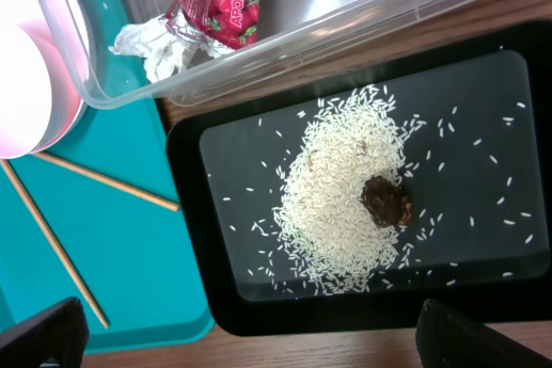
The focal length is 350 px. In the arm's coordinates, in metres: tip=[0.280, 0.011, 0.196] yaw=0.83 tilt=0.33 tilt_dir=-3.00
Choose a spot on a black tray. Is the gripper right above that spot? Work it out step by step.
Black tray: at (509, 278)
Spot straight below the gripper: (315, 182)
Gap right in the picture ≈ 0.148 m
Gap up in the picture ≈ -0.067 m
Picture right, in the arm's axes = (cos(yaw), sin(yaw)) = (cos(0.83), sin(0.83)) = (0.675, 0.738)
Picture up, in the arm's axes = (-sin(yaw), cos(yaw)) = (-0.738, 0.675)
Move = gap right × picture right + gap up × picture up = 0.148 × (0.675, 0.738) + (-0.067) × (-0.738, 0.675) = (0.149, 0.064) m
Goal = tip + move = (0.280, 0.011) + (0.149, 0.064) = (0.429, 0.075) m
Length of the move = √(0.149² + 0.064²) = 0.162 m
Lined up (within 0.02 m)? 0.162 ≥ 0.02, so no
